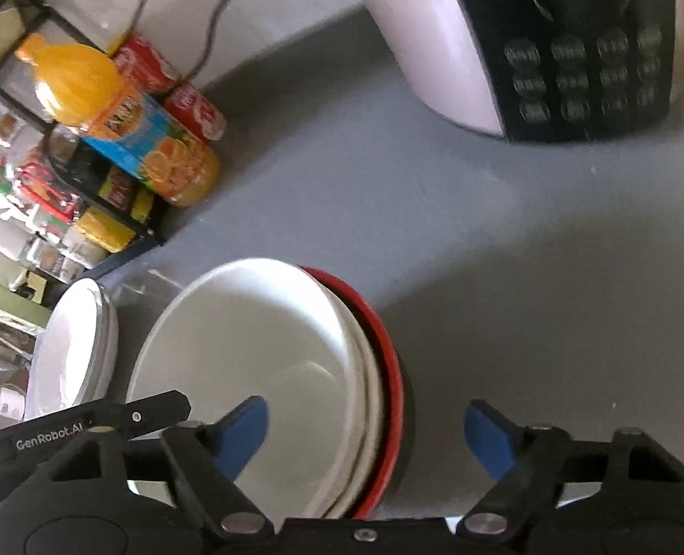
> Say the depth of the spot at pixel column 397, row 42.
Its depth is about 26.6 cm.
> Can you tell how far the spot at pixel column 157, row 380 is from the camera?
The depth is 19.5 cm.
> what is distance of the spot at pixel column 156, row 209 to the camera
Roughly 50.0 cm.
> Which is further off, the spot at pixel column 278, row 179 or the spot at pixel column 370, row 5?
It's the spot at pixel column 278, row 179.
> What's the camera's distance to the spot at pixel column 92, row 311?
47.7 cm.
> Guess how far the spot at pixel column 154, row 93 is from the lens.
Maybe 44.8 cm.
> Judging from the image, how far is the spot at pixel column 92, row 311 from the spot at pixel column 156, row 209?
Roughly 16.2 cm.
